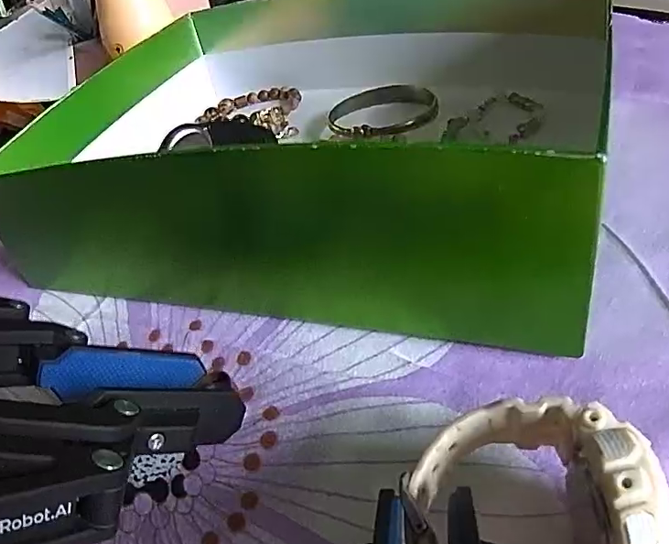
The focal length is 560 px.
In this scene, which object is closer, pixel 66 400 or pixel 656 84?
pixel 66 400

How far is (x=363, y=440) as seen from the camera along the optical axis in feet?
0.536

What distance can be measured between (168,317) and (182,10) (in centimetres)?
45.6

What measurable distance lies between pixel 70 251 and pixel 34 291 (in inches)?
2.55

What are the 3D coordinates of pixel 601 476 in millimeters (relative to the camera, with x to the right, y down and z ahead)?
(52, 39, 96)

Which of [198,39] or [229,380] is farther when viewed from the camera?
[198,39]

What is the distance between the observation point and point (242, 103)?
37.4cm

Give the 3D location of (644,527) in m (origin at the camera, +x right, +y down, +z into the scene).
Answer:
(0.058, 0.047, 0.086)

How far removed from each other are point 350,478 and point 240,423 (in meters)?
0.044

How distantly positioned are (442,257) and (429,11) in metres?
0.210

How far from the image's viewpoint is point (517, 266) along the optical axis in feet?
0.486

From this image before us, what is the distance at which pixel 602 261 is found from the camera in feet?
0.643

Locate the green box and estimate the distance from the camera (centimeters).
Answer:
(300,234), 17.2 centimeters

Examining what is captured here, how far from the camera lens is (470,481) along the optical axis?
0.472 feet

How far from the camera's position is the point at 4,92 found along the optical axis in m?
0.438

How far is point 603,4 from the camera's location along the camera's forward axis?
255 mm

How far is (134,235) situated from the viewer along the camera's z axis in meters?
0.207

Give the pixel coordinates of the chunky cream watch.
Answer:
(584, 491)

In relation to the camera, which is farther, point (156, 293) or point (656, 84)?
point (656, 84)
